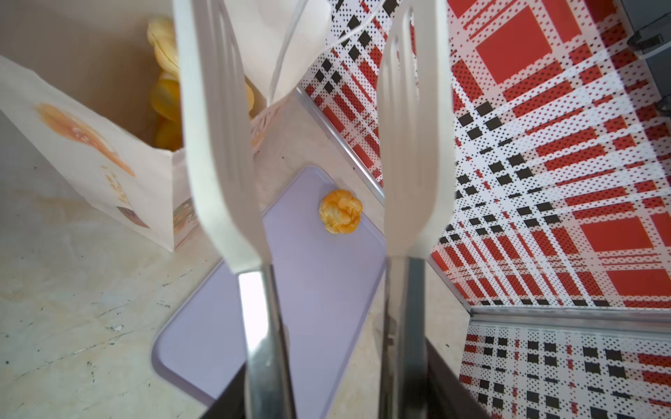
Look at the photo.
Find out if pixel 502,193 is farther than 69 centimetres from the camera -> no
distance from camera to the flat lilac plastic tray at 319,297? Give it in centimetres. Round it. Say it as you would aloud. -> forty-two centimetres
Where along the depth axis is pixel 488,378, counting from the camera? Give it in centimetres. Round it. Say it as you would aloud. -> fifty-nine centimetres
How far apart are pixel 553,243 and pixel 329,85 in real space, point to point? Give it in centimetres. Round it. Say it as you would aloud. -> fifty-seven centimetres
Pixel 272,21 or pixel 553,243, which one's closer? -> pixel 272,21
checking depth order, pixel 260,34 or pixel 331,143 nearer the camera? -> pixel 260,34
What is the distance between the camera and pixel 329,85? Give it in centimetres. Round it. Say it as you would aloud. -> fifty-four centimetres
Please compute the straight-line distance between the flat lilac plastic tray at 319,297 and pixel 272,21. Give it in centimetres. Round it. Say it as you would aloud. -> thirty-eight centimetres
